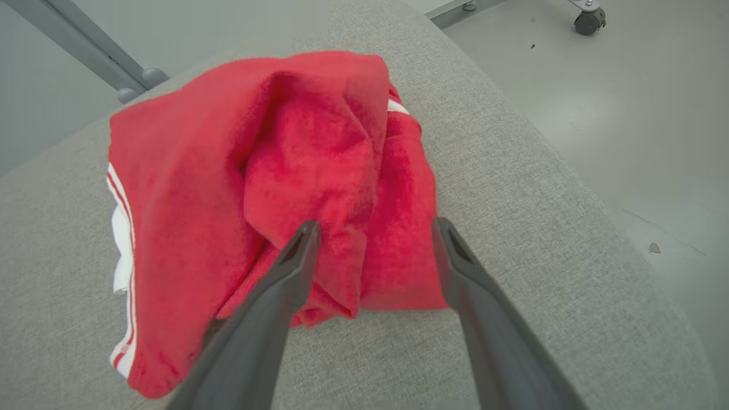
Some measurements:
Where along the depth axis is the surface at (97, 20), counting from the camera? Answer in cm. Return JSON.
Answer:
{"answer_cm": 44.6}
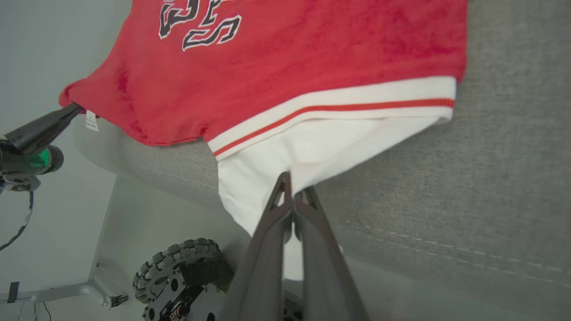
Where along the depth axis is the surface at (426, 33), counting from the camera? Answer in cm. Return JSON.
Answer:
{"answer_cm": 9.5}
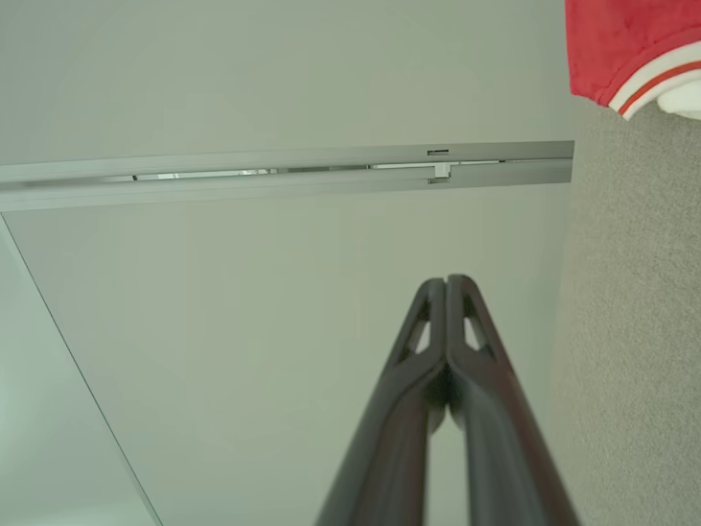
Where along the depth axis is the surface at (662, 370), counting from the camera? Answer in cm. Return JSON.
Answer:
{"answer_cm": 21.3}
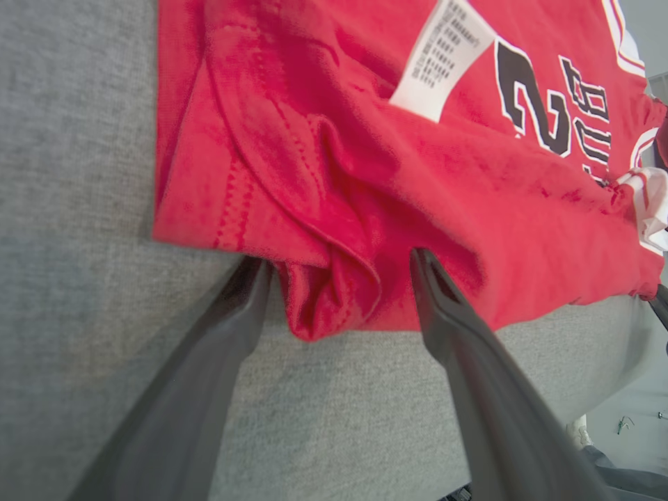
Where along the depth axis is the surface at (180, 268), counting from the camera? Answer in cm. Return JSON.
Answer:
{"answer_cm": 8.3}
